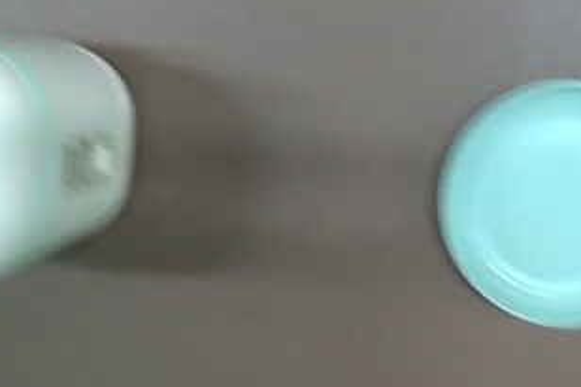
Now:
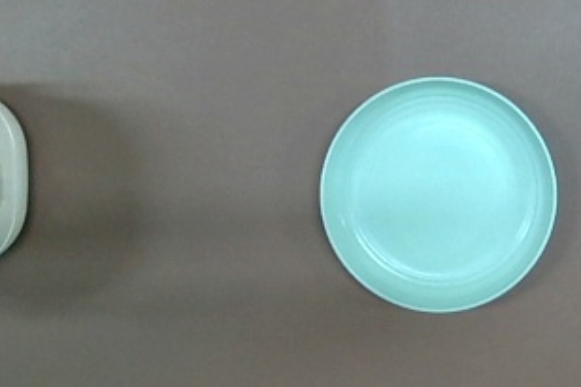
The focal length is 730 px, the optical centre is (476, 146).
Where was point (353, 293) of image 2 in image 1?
[462, 296]
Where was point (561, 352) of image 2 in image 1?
out of view
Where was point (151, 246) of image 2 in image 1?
[255, 228]
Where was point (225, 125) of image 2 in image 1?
[344, 110]
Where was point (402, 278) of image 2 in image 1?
[517, 286]
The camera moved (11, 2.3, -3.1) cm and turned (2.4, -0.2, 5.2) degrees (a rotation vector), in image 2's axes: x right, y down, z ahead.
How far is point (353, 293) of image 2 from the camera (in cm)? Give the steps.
Same point in image 1: (462, 296)
Lens distortion: small
Corrected for the turn = (462, 296) rotated by (-2.4, 0.2, -5.2) degrees = (480, 329)
Shift in x = 480 - 353 = 127 px
Pixels from centre = 480 - 476 = 4 px
Depth = (focal length · move right - pixels from centre · move ahead) / shift = (730 · 11 - 4 · (-3.1)) / 127 = (8030 - (-12.4)) / 127 = 8042.4 / 127 = 63.3 cm
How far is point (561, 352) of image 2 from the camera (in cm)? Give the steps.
Same point in image 1: out of view, so can't triangulate
Depth ≈ 64.2 cm
